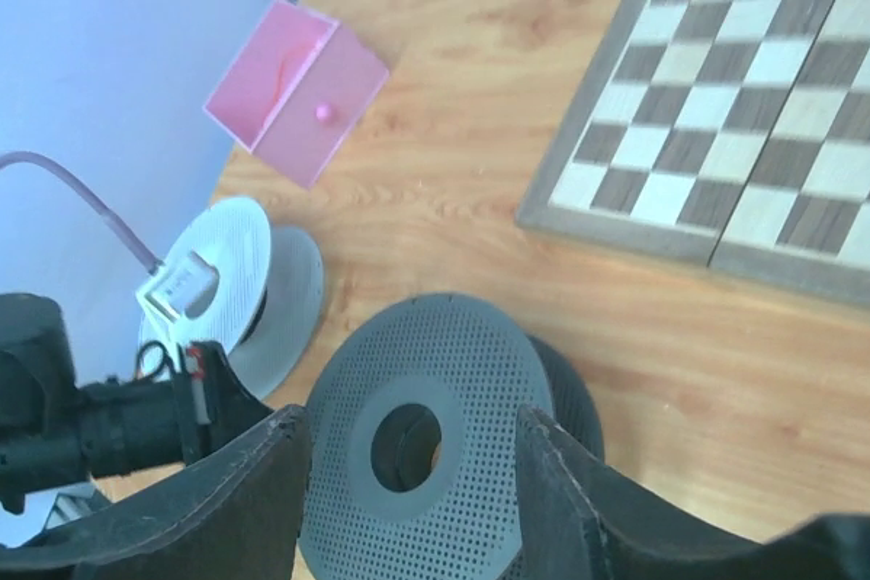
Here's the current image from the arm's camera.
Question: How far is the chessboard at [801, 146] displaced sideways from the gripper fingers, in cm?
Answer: I'd say 20.4 cm to the right.

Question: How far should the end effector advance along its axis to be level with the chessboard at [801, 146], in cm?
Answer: Still 21.2 cm.

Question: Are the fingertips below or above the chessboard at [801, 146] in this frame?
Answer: The fingertips appear below the chessboard at [801, 146] in the frame.

